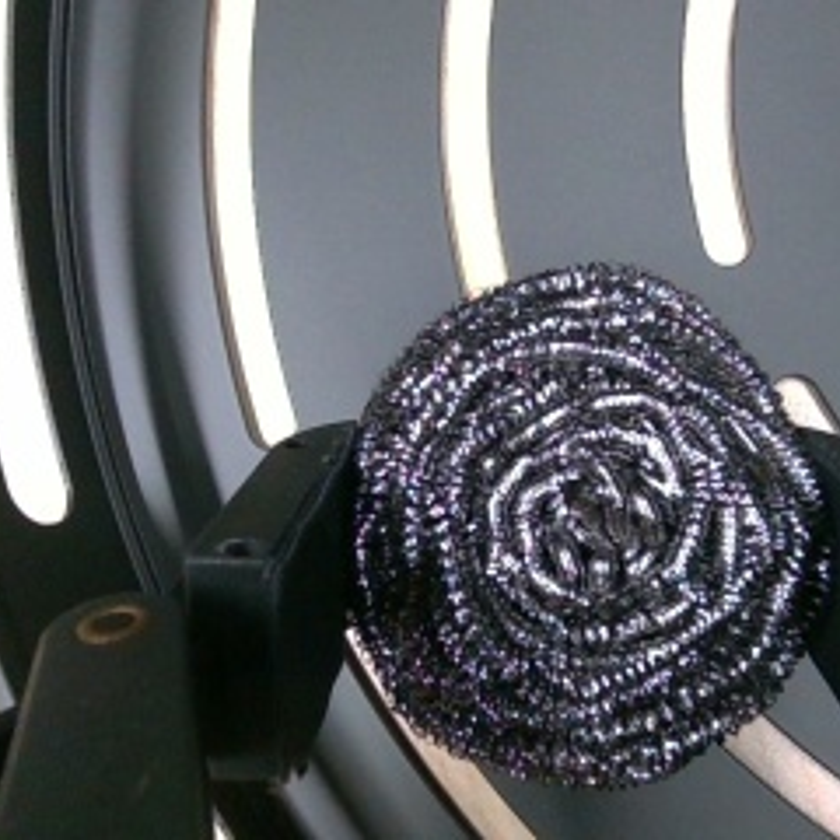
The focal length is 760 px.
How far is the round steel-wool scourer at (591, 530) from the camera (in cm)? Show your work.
Actual size: about 5.2 cm
Edge pixels: (591, 267), (591, 785)
Size in the image = 785 - 267 = 518 px
Depth = focal length * actual size / size in the image = 760 * 5.2 / 518 = 7.6 cm
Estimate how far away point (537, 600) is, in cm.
7.2
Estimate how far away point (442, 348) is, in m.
0.079
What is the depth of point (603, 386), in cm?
7.5
